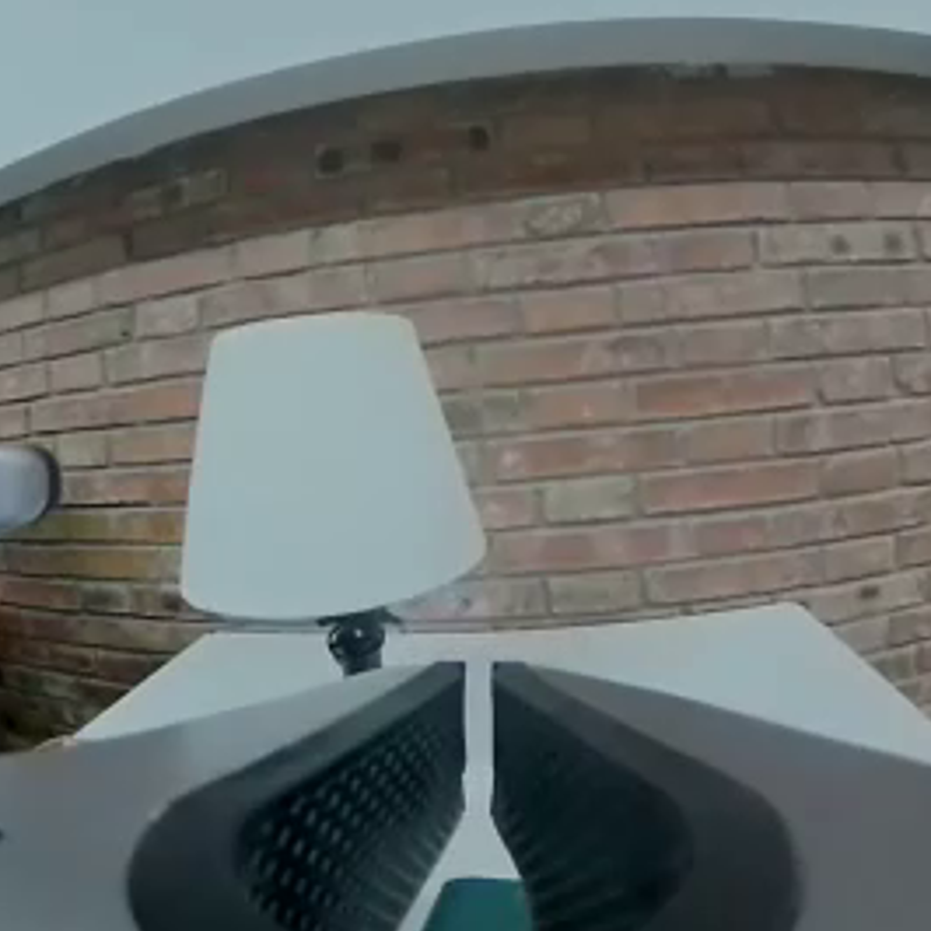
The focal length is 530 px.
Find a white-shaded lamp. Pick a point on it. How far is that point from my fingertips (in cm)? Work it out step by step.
Where the fingertips would meet: pixel (442, 668), depth ≈ 10.7 cm
White-shaded lamp: pixel (334, 509), depth ≈ 28.3 cm
Ahead = object depth - fingertip depth = 28.3 - 10.7 = 17.6 cm
Right of the fingertips ≈ -7.1 cm
Down from the fingertips ≈ -0.3 cm
Total distance = √(ahead² + right² + down²) = √(17.6² + (-7.1)² + (-0.3)²) = 19.0 cm
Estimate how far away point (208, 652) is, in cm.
61.5
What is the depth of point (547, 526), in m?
0.633
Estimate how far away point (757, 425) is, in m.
0.600
